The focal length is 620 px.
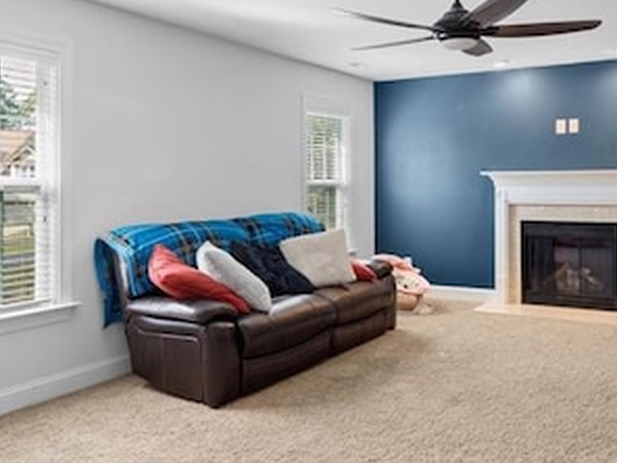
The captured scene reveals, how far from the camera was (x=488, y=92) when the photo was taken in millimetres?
6362

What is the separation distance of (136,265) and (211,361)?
2.91ft

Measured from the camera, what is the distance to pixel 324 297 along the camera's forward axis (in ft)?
14.9

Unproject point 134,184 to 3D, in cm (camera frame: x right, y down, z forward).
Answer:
(-117, -34, 452)

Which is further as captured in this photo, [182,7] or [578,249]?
[578,249]

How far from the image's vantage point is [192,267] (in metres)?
4.27

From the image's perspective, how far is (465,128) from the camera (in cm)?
656

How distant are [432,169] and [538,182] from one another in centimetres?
124

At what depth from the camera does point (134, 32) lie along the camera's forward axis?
4470 millimetres

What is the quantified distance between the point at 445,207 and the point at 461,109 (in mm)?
1096

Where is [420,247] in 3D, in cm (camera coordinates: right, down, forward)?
(130, 17, 703)

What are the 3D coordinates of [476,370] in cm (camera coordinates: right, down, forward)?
(115, 93, 418)

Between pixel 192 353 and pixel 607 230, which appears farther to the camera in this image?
pixel 607 230

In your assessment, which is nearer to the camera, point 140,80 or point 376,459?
point 376,459

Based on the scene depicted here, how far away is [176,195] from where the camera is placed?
190 inches

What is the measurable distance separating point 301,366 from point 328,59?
9.94 ft

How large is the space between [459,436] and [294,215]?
9.51ft

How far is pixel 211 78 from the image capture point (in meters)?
5.10

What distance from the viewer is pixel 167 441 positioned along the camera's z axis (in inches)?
129

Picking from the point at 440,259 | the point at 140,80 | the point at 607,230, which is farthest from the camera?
the point at 440,259

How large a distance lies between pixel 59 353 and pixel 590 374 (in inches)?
132

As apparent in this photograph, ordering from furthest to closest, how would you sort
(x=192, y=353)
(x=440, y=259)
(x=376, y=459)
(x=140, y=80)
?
(x=440, y=259)
(x=140, y=80)
(x=192, y=353)
(x=376, y=459)

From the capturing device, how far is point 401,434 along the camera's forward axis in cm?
318
